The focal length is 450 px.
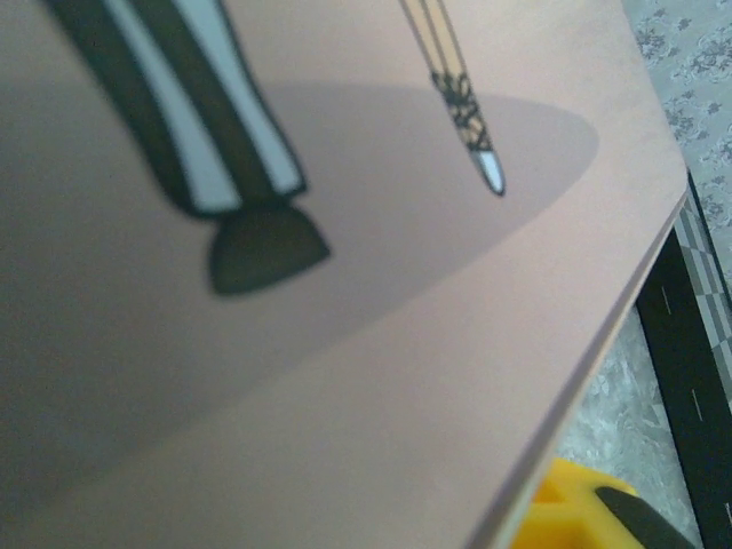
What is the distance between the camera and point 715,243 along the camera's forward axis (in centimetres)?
51.6

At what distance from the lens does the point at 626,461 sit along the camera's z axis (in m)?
0.275

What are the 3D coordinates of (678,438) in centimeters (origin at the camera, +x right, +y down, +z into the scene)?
(23.8, 12.3, 33.4)

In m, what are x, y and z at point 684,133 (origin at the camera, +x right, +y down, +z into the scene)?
(0.387, -0.170, 0.535)

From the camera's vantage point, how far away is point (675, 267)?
0.337 metres

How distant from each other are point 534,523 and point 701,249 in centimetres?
44.3

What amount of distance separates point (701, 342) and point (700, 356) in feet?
0.033

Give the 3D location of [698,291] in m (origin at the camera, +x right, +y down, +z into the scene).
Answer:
(0.256, 0.013, 0.339)

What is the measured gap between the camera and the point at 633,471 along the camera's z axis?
0.276 m

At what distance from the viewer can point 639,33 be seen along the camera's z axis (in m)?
0.568

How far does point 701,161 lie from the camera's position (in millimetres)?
524

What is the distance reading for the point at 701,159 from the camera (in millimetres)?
524

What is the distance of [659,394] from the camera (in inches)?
13.43

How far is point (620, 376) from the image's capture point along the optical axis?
29.5 centimetres

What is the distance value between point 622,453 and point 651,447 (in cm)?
5.1

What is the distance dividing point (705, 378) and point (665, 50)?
0.436m
